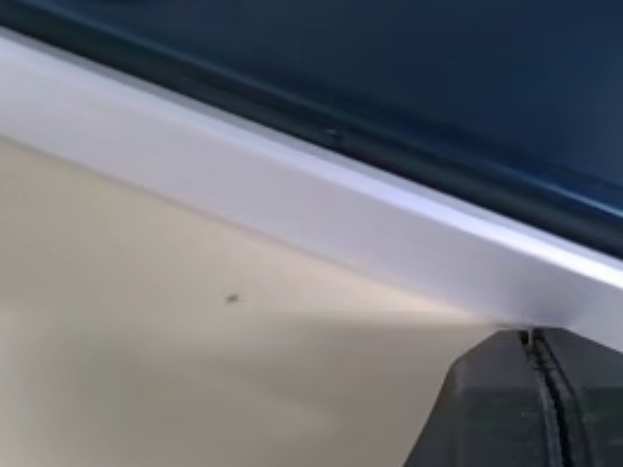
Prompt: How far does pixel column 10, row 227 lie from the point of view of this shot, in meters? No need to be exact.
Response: 0.11 meters or so.

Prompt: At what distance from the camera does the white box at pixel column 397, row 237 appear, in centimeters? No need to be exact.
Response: 9 centimeters.

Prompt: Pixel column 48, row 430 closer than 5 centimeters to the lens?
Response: no

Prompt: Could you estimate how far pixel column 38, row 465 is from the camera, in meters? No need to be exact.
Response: Estimated at 0.10 meters.

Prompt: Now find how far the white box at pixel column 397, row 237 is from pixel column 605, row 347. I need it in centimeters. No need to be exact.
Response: Roughly 2 centimeters in a straight line.

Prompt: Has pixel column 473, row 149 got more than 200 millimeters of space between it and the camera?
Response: no

